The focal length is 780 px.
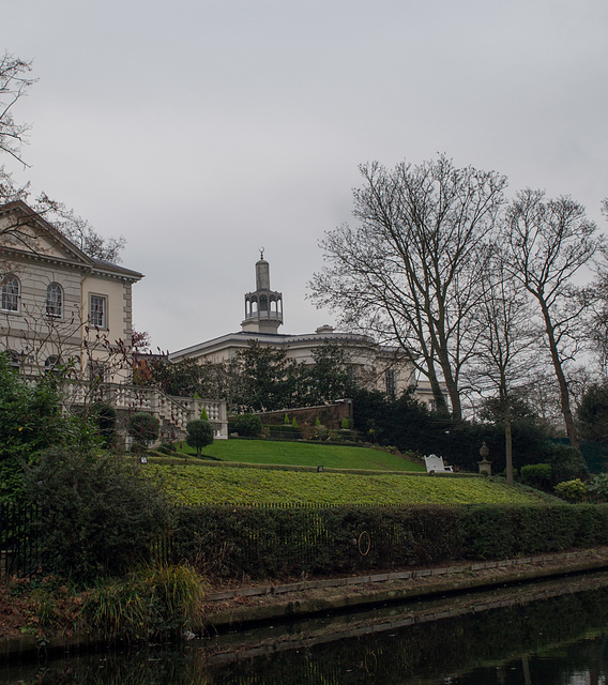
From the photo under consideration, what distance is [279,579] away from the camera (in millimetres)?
13891

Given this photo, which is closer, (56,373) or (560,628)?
(560,628)

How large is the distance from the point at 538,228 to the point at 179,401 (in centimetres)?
1953

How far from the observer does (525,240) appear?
3784 centimetres

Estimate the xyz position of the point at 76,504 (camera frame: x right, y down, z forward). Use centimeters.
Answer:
(-328, 234, 1123)

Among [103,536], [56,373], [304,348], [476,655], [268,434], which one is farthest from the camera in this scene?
[304,348]

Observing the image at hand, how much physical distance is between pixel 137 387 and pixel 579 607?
16638 mm

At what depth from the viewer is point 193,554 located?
12617 millimetres

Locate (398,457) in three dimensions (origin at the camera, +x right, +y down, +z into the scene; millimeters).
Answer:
(4361, 5298, 35844)

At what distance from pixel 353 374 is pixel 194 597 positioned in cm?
3943

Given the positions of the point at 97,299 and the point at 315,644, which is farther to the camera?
the point at 97,299

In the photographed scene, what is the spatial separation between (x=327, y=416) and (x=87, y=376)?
14261mm

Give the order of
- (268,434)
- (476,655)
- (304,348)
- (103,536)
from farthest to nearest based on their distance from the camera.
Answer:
(304,348), (268,434), (103,536), (476,655)

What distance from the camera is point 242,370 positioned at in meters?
47.3

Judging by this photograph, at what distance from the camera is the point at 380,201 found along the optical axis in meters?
37.8

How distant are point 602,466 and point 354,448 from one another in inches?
678

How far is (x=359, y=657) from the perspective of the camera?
31.5 ft

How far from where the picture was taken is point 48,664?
9.59m

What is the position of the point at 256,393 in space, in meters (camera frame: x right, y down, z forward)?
(-2.80, 2.99, 45.78)

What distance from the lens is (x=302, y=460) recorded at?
2811 cm

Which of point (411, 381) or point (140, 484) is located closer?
point (140, 484)

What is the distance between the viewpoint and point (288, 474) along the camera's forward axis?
22531mm

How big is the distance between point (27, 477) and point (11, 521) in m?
0.68
